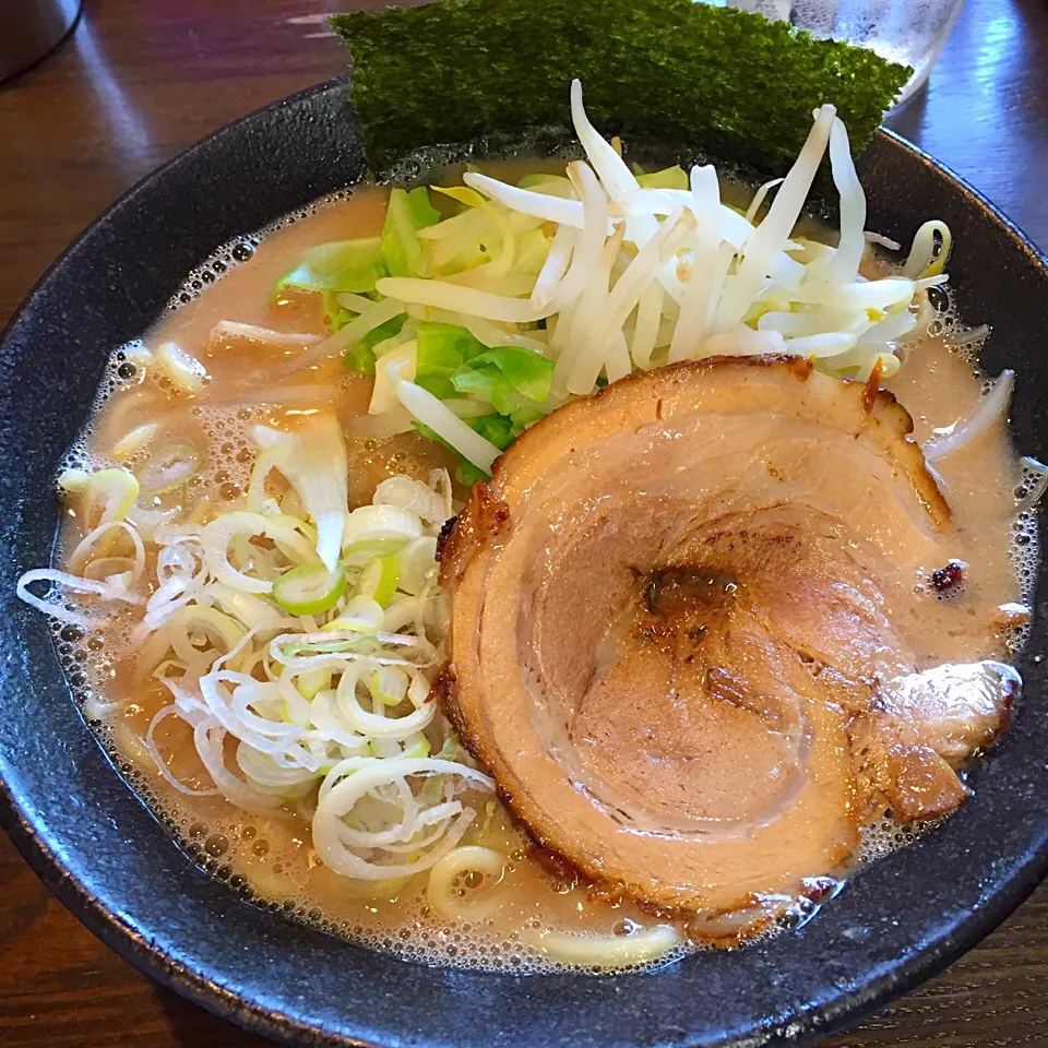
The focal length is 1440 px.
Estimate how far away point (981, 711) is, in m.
0.256
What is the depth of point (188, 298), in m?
0.312
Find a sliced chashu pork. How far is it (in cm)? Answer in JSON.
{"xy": [709, 629], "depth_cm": 27.0}
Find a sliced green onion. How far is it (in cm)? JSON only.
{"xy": [310, 588], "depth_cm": 26.4}
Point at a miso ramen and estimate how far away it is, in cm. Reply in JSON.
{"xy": [593, 638], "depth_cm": 26.8}
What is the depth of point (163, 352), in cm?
30.4
